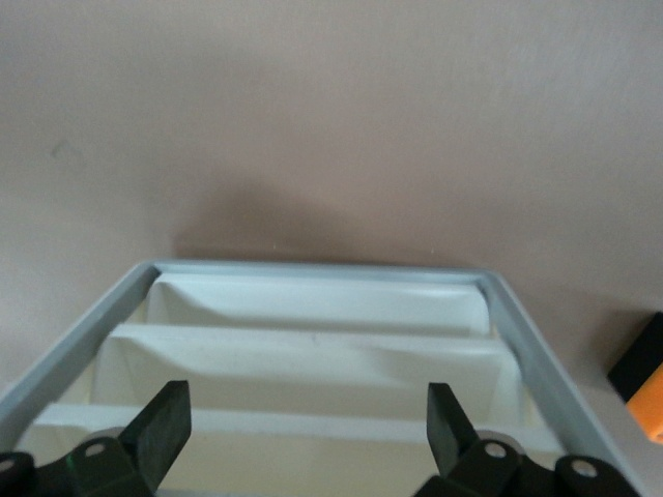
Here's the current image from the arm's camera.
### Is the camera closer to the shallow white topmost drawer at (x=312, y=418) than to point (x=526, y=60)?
Yes

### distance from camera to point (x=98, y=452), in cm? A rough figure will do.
~10 cm

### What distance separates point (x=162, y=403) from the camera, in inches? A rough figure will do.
~5 in

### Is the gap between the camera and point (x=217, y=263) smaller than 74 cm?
Yes

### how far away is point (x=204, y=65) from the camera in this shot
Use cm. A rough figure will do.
~27 cm

